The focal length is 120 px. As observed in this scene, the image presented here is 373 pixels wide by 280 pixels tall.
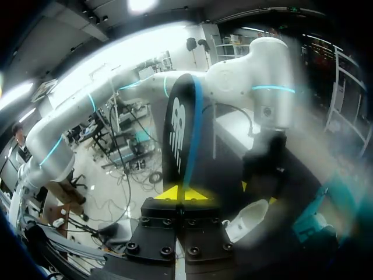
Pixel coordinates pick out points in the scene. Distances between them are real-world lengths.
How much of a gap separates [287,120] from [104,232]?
128.2 centimetres

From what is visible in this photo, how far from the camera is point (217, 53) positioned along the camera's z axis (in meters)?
3.93

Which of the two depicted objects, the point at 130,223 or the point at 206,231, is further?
the point at 130,223

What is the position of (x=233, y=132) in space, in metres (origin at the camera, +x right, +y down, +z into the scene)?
(0.272, -0.050, 0.632)

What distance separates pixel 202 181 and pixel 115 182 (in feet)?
5.43

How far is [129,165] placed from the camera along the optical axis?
1872mm

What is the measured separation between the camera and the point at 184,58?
379.6 centimetres

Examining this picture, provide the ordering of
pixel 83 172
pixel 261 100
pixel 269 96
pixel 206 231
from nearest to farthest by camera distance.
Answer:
pixel 206 231, pixel 269 96, pixel 261 100, pixel 83 172

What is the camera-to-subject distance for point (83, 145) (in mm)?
3136

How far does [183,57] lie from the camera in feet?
12.36

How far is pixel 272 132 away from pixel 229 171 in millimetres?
412

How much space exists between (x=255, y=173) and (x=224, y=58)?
5435 millimetres

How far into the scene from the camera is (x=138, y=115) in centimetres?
321.0

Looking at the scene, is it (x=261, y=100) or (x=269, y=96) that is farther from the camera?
(x=261, y=100)

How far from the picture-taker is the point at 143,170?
1.75 m

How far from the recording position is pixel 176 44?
11.177 feet

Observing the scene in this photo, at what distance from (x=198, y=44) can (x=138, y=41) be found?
2.20 meters

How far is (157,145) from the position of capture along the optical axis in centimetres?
200.1

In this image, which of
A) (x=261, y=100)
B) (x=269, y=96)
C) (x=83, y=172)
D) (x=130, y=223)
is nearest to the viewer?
(x=269, y=96)

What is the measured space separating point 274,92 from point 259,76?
0.150ft

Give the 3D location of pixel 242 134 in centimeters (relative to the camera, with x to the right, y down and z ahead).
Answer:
(31.8, -3.7, 60.1)

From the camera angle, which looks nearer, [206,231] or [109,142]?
[206,231]

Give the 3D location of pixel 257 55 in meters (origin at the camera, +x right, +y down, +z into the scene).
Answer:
(0.151, -0.172, 0.168)
